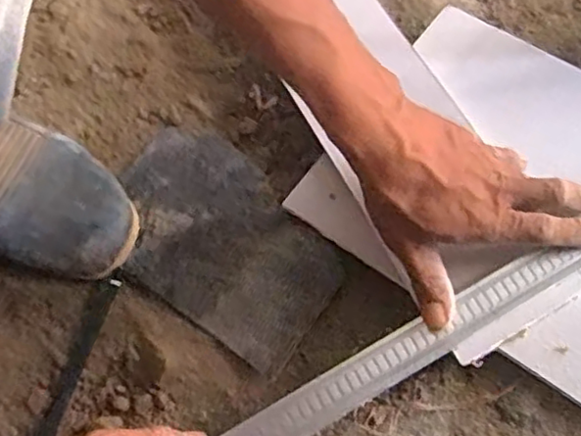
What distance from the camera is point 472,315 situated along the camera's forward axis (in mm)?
383

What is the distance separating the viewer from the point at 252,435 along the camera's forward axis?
1.267 ft

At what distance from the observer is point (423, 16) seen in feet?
1.757

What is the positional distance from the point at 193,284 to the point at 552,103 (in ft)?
0.976

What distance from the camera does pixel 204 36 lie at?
1.920 feet

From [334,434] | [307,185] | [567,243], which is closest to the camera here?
[567,243]

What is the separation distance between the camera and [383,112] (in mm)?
339

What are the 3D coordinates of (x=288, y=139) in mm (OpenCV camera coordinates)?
(1, -63, 517)

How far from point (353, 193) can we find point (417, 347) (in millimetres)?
127

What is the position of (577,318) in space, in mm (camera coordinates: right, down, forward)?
(186, 66, 383)

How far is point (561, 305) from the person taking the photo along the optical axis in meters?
0.387

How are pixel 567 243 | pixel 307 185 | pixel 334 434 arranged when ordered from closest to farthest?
pixel 567 243
pixel 334 434
pixel 307 185

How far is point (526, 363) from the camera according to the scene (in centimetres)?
38.4

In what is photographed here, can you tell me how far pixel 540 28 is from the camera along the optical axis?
50.9 centimetres

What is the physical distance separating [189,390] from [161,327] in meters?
0.051

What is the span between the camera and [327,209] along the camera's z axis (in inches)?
18.19

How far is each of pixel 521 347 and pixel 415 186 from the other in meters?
0.133

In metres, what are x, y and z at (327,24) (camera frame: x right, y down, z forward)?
(0.020, -0.099, 0.327)

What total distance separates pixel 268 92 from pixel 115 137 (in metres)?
0.132

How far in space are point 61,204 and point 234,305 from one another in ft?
0.486

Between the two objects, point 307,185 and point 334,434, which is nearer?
point 334,434

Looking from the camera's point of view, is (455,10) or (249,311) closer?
(249,311)

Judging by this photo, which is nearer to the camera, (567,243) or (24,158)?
(567,243)
